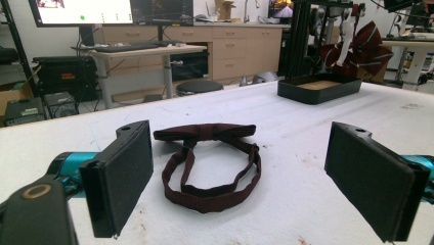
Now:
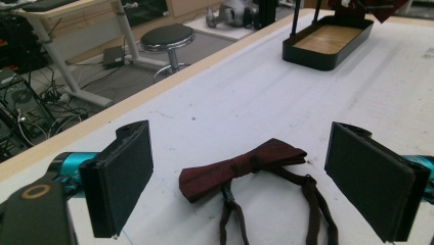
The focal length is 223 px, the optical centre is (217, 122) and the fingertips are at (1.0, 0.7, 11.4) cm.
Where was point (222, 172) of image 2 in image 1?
[188, 129]
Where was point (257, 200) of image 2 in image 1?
[210, 157]
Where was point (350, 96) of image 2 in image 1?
[322, 119]
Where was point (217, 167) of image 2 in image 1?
[185, 126]
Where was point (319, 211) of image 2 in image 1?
[253, 165]
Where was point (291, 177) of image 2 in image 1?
[242, 146]
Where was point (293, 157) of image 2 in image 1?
[244, 128]
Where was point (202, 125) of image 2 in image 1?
[191, 118]
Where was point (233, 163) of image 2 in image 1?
[198, 126]
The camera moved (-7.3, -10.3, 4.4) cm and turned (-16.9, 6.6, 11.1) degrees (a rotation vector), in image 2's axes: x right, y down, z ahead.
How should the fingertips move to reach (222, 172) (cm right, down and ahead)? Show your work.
Same point in image 1: (188, 129)
Lens distortion: small
With the camera's turn undone = (188, 129) rotated by (16.9, -6.6, -11.1) degrees = (155, 70)
Shift in y = 70 − 172 = -102 px
Pixels from centre = 70 − 122 = -52 px
Depth = (focal length × move down − pixels from centre × move ahead) ÷ shift = (223 × (-10.3) − (-52) × 4.4) ÷ (-102) = (-2296.9 − (-228.8)) ÷ (-102) = -2068.1 ÷ (-102) = 20.3 cm
Right of the camera = (x − centre x) × depth ÷ focal length = (222 − 217) × 20.3 ÷ 223 = 0.5 cm
Down from the camera = (y − centre y) × depth ÷ focal length = (172 − 122) × 20.3 ÷ 223 = 4.6 cm
Offset = (right, down, depth) − fingertips = (0.5, 4.6, 20.3) − (1.0, 0.7, 11.4) = (-0.5, 3.9, 8.9) cm
If I closed now, would that point be between the fingertips? no
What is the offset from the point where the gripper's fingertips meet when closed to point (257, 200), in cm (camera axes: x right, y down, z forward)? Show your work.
Same point in image 1: (210, 157)
Lens distortion: small
With the camera's turn undone = (210, 157) rotated by (16.9, -6.6, -11.1) degrees = (185, 94)
Shift in y = 94 − 200 = -106 px
Pixels from centre = 94 − 122 = -28 px
Depth = (focal length × move down − pixels from centre × move ahead) ÷ shift = (223 × (-10.3) − (-28) × 4.4) ÷ (-106) = (-2296.9 − (-123.2)) ÷ (-106) = -2173.7 ÷ (-106) = 20.5 cm
Right of the camera = (x − centre x) × depth ÷ focal length = (257 − 217) × 20.5 ÷ 223 = 3.7 cm
Down from the camera = (y − centre y) × depth ÷ focal length = (200 − 122) × 20.5 ÷ 223 = 7.2 cm
Offset = (right, down, depth) − fingertips = (3.7, 7.2, 20.5) − (1.0, 0.7, 11.4) = (2.7, 6.5, 9.1) cm
If I closed now, would that point be between the fingertips? no
